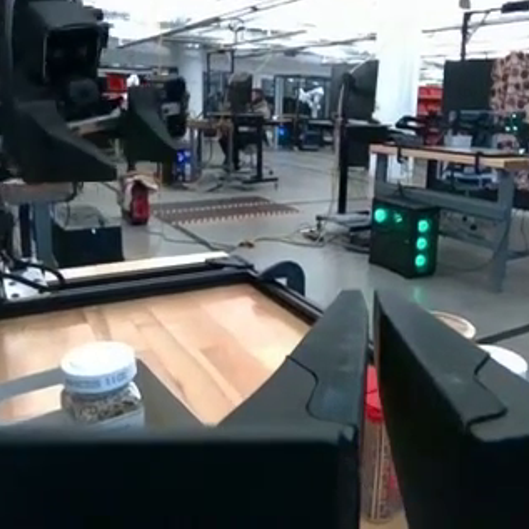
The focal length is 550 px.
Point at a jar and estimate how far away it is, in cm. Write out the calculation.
Pixel: (100, 394)
Opposite edges: (64, 384), (134, 384)
Size in the image = 134 − 64 = 70 px
Actual size ≈ 4.0 cm
Distance = focal length × actual size ÷ size in the image = 550 × 4.0 ÷ 70 = 31.4 cm
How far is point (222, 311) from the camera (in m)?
0.732
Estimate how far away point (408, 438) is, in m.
0.082
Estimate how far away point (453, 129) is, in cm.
394.9
